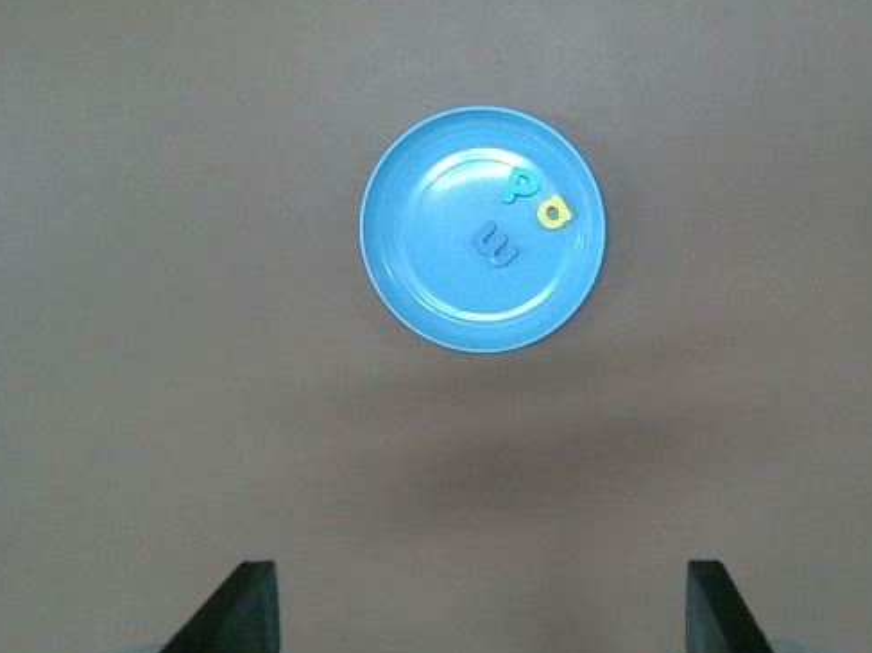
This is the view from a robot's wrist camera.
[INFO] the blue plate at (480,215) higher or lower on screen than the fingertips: higher
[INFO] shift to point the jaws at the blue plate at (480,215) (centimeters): left: 3.0 and up: 10.7
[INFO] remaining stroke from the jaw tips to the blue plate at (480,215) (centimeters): 42.0
